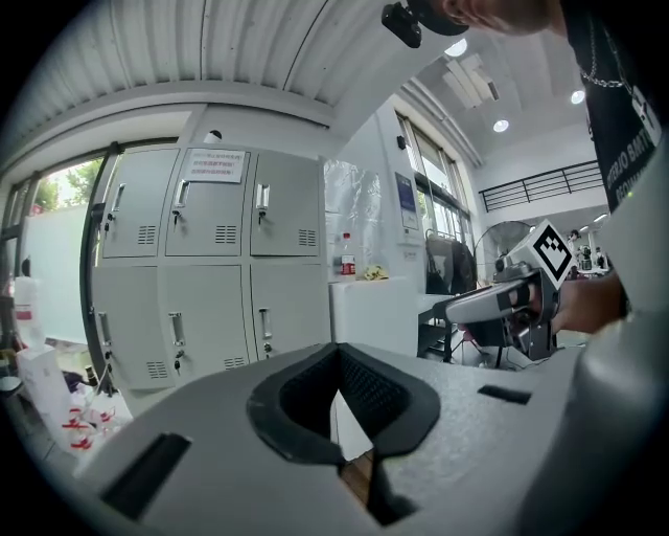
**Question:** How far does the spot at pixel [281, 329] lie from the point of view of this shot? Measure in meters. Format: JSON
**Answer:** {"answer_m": 0.529}

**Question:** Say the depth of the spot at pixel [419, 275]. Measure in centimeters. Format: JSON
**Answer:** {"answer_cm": 168.7}

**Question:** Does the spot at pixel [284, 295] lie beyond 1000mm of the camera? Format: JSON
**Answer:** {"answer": false}

